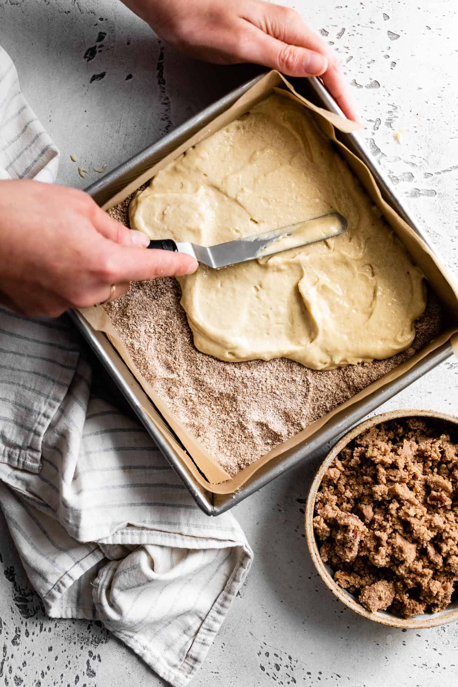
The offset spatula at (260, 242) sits 23 in from the camera.
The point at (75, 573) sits 25 in from the camera.
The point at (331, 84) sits 23 in from the camera.
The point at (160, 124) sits 26 in from the camera.
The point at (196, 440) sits 24 in from the camera.
